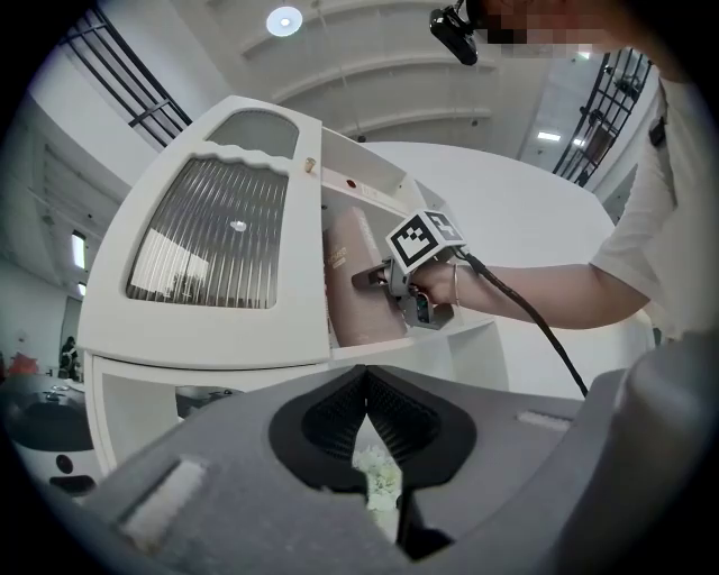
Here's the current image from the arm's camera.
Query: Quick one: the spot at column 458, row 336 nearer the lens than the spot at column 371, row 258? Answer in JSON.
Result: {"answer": false}
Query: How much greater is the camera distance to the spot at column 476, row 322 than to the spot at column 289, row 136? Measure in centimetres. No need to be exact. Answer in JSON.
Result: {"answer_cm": 16}
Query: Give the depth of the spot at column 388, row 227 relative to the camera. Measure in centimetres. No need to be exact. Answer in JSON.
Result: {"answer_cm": 47}
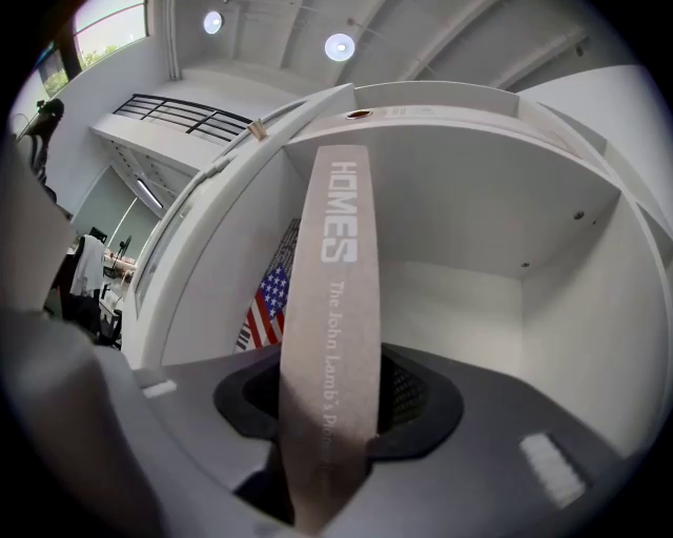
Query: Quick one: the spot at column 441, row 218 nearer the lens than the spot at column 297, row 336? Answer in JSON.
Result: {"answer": false}
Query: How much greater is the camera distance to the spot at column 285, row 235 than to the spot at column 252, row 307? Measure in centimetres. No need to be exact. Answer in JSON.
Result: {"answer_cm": 3}
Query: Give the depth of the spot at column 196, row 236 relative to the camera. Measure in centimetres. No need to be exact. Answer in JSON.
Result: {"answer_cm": 10}
